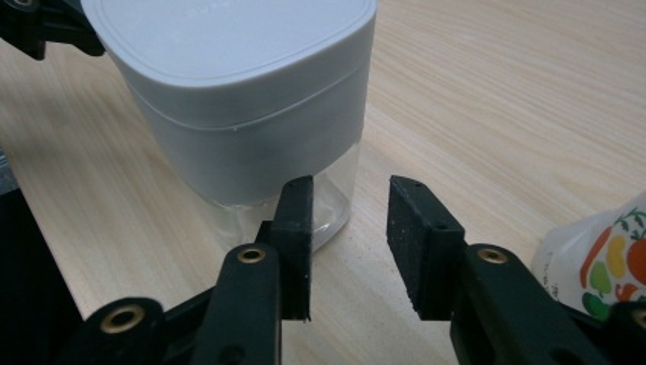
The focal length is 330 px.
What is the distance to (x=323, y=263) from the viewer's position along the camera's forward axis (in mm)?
168

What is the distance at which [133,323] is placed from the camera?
0.055 meters

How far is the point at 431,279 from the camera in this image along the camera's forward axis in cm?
7.7

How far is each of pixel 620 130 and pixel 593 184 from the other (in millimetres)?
63

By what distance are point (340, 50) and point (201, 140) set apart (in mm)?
45

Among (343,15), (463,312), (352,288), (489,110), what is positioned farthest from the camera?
(489,110)

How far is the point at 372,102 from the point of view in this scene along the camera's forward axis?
243 mm

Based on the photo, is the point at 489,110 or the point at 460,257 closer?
the point at 460,257

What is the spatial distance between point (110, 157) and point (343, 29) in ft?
0.612

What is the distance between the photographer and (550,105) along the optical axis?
0.242 m

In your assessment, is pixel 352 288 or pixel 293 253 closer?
pixel 293 253

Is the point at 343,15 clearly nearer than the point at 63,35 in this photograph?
Yes

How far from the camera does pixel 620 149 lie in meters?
0.216

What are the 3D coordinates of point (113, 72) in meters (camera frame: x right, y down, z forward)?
(-0.167, -0.088, 0.263)

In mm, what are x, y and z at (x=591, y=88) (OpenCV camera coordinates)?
(209, -72, 254)

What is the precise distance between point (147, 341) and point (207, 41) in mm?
71

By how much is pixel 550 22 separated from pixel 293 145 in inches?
13.49

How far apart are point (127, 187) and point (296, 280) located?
0.165m

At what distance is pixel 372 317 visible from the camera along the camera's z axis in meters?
0.153

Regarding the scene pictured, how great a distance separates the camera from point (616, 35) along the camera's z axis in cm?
30.1

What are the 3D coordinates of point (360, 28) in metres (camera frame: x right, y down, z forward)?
(0.011, -0.043, 0.093)

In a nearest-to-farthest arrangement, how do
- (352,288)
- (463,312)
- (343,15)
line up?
(463,312) < (343,15) < (352,288)

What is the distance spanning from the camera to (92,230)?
0.585 feet
